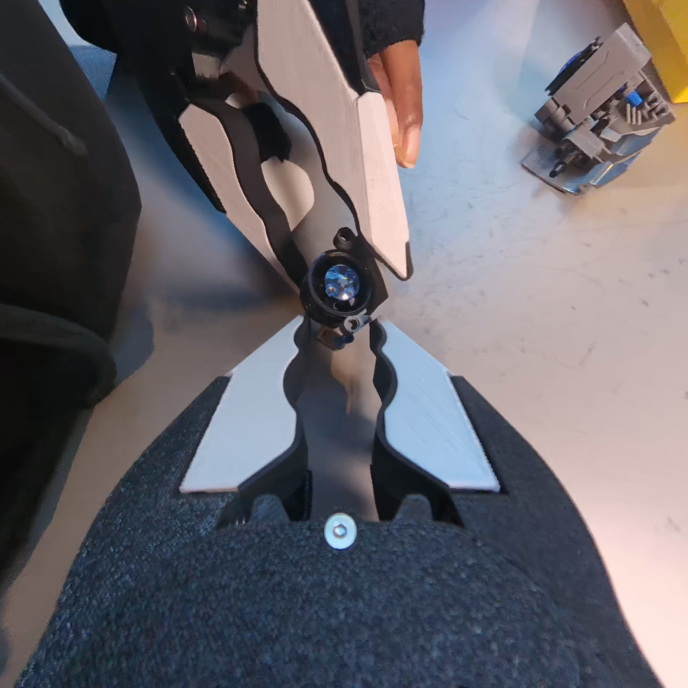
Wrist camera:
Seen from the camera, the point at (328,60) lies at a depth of 3 in.
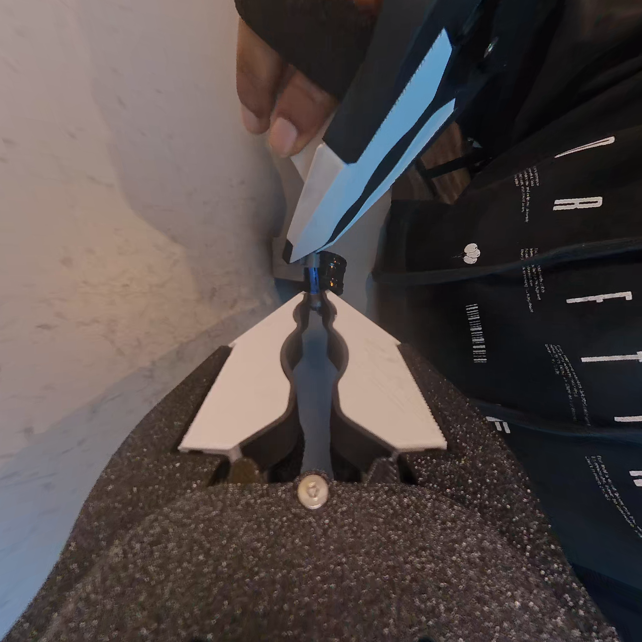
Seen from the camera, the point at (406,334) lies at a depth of 10 in.
